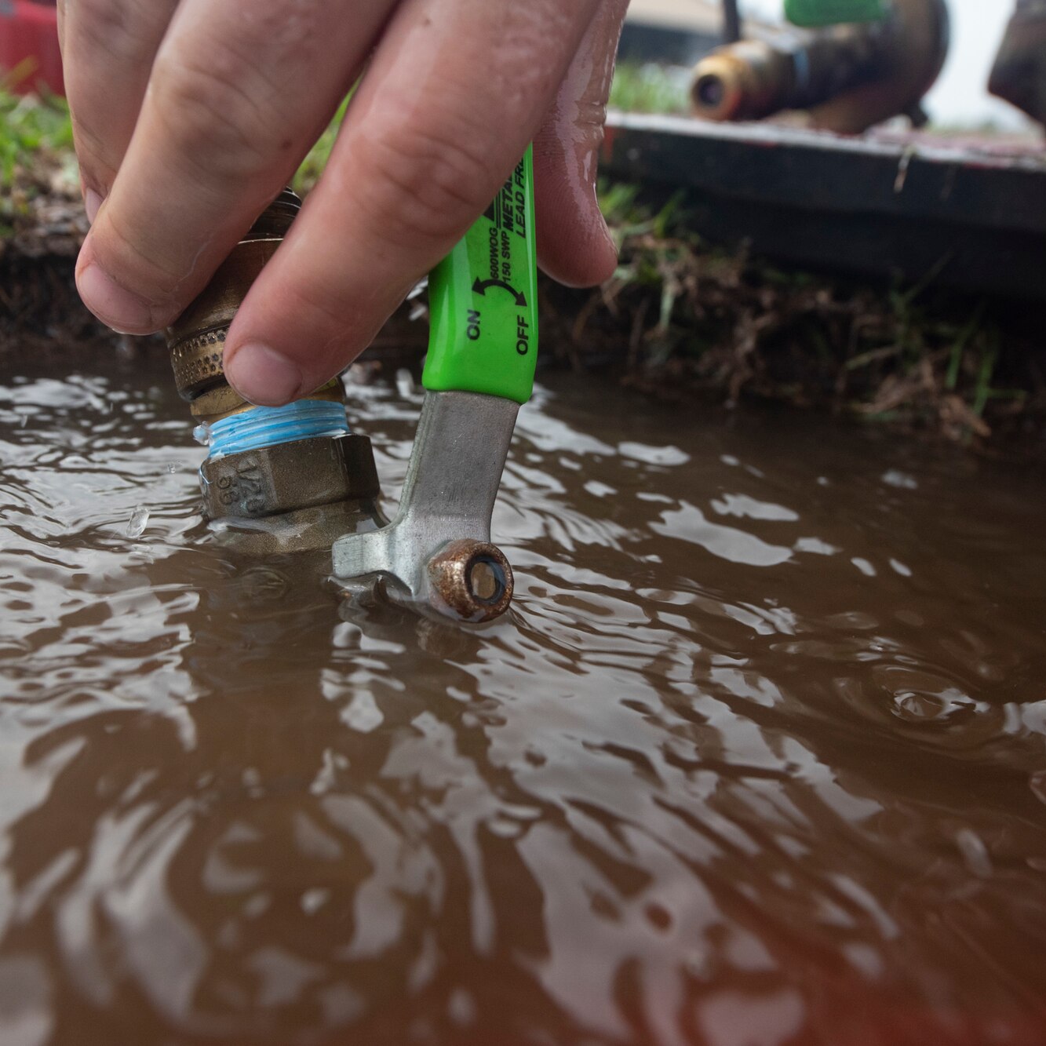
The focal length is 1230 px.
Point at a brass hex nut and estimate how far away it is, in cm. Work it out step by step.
Location: (290, 478)
Edge pixels: (204, 492), (375, 464)
Size in pixels = √((375 - 204)² + (492 - 464)²) = 173 px
True size ≈ 3.1 cm
Depth = focal length × true size / size in pixels = 1230 × 3.1 / 173 = 22.0 cm
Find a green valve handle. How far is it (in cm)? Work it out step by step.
Location: (490, 302)
Edge pixels: (471, 390), (530, 148)
Size in pixels = √((530 - 471)² + (390 - 148)²) = 249 px
True size ≈ 3.9 cm
Depth = focal length × true size / size in pixels = 1230 × 3.9 / 249 = 19.3 cm
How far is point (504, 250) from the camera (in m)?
0.191
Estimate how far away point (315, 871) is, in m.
0.152
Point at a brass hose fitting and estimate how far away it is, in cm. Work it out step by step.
Location: (290, 459)
Edge pixels: (218, 267), (309, 547)
Size in pixels = √((309 - 218)² + (547 - 267)²) = 294 px
True size ≈ 5.2 cm
Depth = focal length × true size / size in pixels = 1230 × 5.2 / 294 = 21.8 cm
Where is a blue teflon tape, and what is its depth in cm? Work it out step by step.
Location: (276, 428)
Edge pixels: (207, 442), (345, 413)
Size in pixels = √((345 - 207)² + (442 - 413)²) = 141 px
True size ≈ 2.5 cm
Depth = focal length × true size / size in pixels = 1230 × 2.5 / 141 = 21.8 cm
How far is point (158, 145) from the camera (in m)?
0.163
